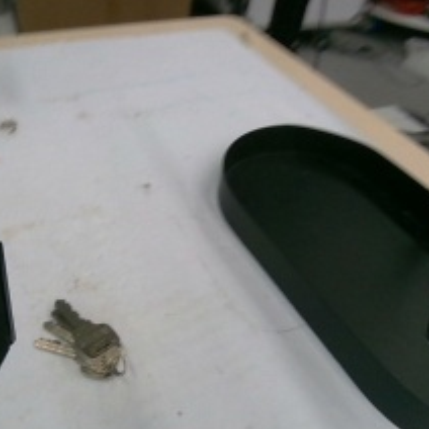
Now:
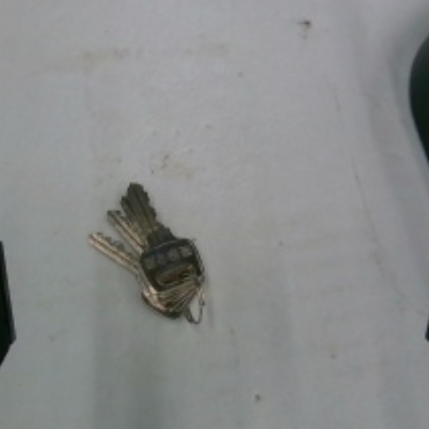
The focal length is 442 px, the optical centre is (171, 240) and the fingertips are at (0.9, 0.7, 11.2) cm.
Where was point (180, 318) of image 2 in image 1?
[112, 376]
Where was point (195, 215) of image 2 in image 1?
[104, 310]
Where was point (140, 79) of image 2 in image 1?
[46, 239]
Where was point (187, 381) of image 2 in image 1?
[127, 417]
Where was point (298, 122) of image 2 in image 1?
[157, 241]
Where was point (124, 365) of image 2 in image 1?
[79, 420]
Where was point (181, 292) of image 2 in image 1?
[108, 357]
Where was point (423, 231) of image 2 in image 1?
[252, 284]
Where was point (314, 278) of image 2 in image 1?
[194, 328]
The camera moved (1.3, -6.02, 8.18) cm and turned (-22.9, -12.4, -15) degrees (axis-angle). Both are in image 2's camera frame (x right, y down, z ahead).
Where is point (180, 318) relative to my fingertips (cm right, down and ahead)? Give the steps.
In image 1: (112, 376)
Lens distortion: small
Without the rotation = (112, 376) rotated by (22.9, 12.4, 15) degrees = (200, 189)
Disparity in y = 189 − 318 = -129 px
Pixels from centre = 189 − 240 = -51 px
Depth = (focal length × move down − pixels from centre × move ahead) ÷ disparity = (442 × (-6.02) − (-51) × 8.18) ÷ (-129) = (-2660.84 − (-417.18)) ÷ (-129) = -2243.66 ÷ (-129) = 17.4 cm
Right of the camera = (x − centre x) × depth ÷ focal length = (180 − 171) × 17.4 ÷ 442 = 0.4 cm
Down from the camera = (y − centre y) × depth ÷ focal length = (318 − 240) × 17.4 ÷ 442 = 3.1 cm
From the fingertips = (right, down, depth) − fingertips = (0.4, 3.1, 17.4) − (0.9, 0.7, 11.2) = (-0.5, 2.4, 6.2) cm
Is that point where the fingertips would close? no
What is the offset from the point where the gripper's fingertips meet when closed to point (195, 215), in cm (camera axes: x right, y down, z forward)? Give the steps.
In image 1: (104, 310)
Lens distortion: small
Without the rotation = (104, 310) rotated by (22.9, 12.4, 15) degrees = (208, 125)
Disparity in y = 125 − 215 = -90 px
Pixels from centre = 125 − 240 = -115 px
Depth = (focal length × move down − pixels from centre × move ahead) ÷ disparity = (442 × (-6.02) − (-115) × 8.18) ÷ (-90) = (-2660.84 − (-940.7)) ÷ (-90) = -1720.14 ÷ (-90) = 19.1 cm
Right of the camera = (x − centre x) × depth ÷ focal length = (195 − 171) × 19.1 ÷ 442 = 1.0 cm
Down from the camera = (y − centre y) × depth ÷ focal length = (215 − 240) × 19.1 ÷ 442 = -1.1 cm
From the fingertips = (right, down, depth) − fingertips = (1.0, -1.1, 19.1) − (0.9, 0.7, 11.2) = (0.1, -1.8, 7.9) cm
Is that point where the fingertips would close? no
